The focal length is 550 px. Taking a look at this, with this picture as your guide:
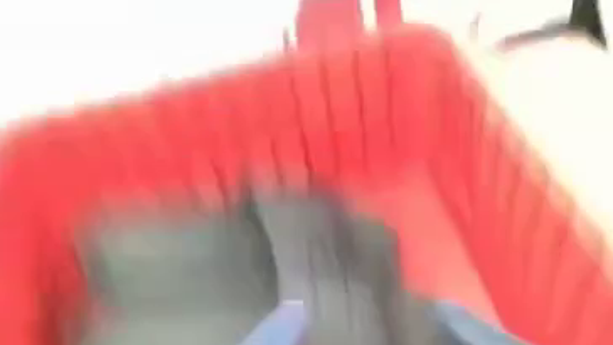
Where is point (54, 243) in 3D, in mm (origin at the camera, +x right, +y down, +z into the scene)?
(-185, 52, 401)

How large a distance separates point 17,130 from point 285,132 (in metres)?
0.183

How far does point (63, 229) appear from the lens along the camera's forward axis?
0.411 meters

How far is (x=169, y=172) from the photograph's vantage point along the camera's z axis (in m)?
0.419

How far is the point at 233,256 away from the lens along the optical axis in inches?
14.30

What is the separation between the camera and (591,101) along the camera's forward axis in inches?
26.12

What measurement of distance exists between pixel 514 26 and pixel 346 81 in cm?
48.2

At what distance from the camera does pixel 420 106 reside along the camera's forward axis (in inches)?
16.88

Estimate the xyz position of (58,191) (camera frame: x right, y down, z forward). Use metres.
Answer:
(-0.181, 0.014, 0.402)

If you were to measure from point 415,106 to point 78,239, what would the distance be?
275mm

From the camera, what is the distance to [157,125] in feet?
1.307

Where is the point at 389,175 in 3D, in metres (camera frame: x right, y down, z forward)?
(0.070, 0.003, 0.458)

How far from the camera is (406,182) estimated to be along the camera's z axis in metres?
0.456

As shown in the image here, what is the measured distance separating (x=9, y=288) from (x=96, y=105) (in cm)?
13.3

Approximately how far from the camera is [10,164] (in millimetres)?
361

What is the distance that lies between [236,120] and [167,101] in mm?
51

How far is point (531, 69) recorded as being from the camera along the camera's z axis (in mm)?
728

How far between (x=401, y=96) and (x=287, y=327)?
35.3cm
